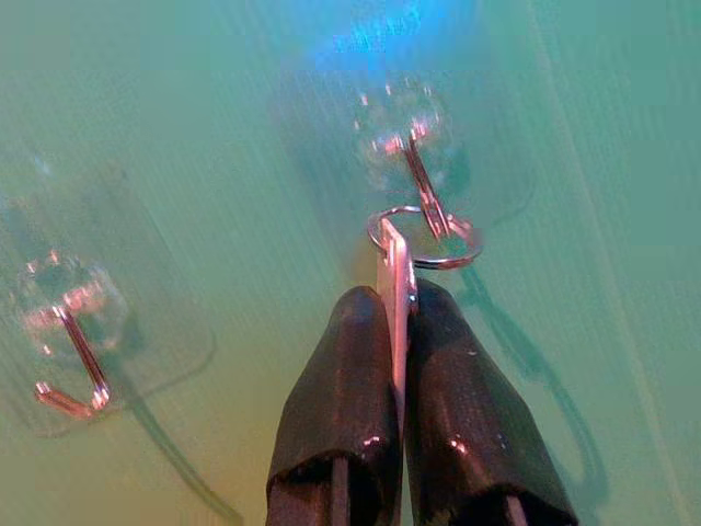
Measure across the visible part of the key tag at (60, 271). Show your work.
Physical size ≈ 5.9 cm
Edge pixels: (24, 188), (121, 408)
Size in the image = √((121 − 24)² + (408 − 188)²) = 240 px
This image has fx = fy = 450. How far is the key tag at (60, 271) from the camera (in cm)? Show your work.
Distance from the camera = focal length × physical size / size in the image = 450 × 5.9 / 240 = 11.1 cm
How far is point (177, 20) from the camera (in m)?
0.099
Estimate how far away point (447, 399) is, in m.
0.064
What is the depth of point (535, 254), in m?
0.118
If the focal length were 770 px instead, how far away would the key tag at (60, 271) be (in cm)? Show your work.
Distance from the camera = focal length × physical size / size in the image = 770 × 5.9 / 240 = 18.9 cm
